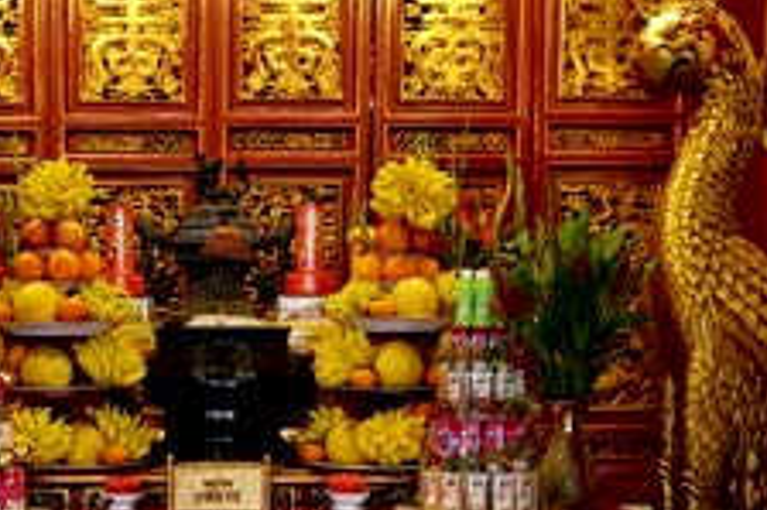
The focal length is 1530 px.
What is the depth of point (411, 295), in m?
3.35
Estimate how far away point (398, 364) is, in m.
3.35
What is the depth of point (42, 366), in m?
3.35
